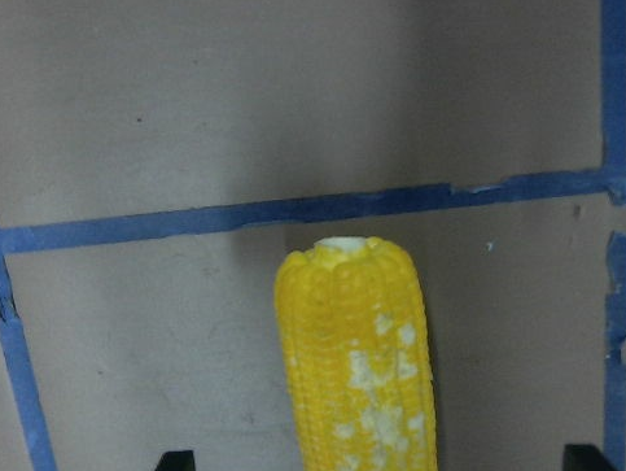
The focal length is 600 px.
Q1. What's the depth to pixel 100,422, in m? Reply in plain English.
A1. From where the picture was taken, pixel 100,422 is about 0.246 metres away.

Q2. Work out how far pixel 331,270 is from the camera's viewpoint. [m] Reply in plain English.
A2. Seen from the camera, pixel 331,270 lies at a depth of 0.193 metres.

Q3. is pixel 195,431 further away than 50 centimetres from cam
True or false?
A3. False.

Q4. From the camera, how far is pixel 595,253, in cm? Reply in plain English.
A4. In this image, the depth of pixel 595,253 is roughly 22.9 centimetres.

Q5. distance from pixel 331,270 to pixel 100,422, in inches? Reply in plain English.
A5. The vector from pixel 331,270 to pixel 100,422 has a length of 4.9 inches.

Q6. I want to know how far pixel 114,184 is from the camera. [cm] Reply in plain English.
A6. Measured from the camera, pixel 114,184 is 22.2 centimetres away.

